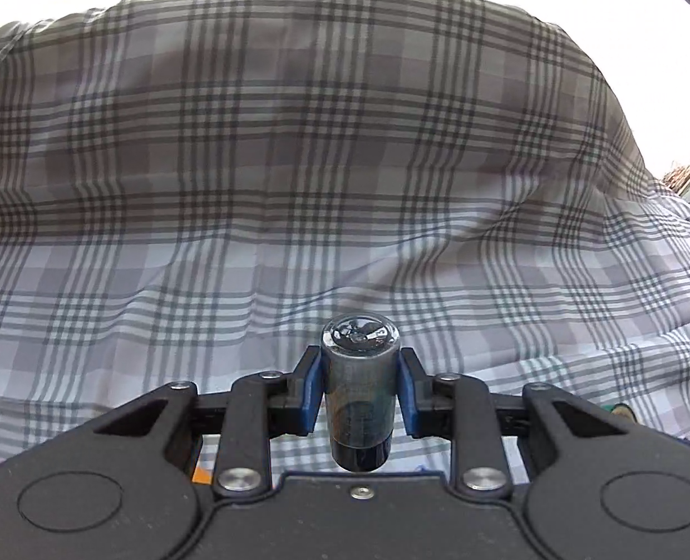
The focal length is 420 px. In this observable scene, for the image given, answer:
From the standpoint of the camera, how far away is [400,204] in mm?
365

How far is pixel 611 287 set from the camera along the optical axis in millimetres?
397

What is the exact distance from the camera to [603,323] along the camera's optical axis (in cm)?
36.1

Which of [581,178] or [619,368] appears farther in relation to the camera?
[581,178]

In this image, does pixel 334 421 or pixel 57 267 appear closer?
pixel 334 421

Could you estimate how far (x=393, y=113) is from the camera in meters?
0.314

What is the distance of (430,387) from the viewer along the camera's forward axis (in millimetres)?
108

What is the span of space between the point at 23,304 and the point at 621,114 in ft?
2.174

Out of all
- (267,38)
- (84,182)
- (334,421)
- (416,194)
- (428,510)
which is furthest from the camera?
(416,194)

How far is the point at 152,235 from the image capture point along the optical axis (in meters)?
0.332

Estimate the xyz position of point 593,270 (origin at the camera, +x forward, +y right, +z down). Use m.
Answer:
(0.412, 0.282, -0.008)

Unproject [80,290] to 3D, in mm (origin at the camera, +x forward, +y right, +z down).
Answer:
(290, -216, 11)

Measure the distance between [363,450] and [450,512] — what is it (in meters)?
0.092

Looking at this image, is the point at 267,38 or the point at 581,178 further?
the point at 581,178

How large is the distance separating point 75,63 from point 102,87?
0.131 ft

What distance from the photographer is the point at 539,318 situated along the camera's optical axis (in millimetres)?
352

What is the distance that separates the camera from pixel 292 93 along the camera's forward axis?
292 mm

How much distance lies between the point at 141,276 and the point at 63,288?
0.240 feet

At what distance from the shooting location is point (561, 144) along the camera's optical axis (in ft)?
1.191

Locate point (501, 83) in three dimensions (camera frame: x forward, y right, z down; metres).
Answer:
(0.319, 0.137, -0.174)

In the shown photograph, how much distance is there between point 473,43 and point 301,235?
0.226 m

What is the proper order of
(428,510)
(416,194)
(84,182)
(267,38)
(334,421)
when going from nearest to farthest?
1. (428,510)
2. (334,421)
3. (267,38)
4. (84,182)
5. (416,194)

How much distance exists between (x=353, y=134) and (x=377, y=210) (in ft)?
0.242
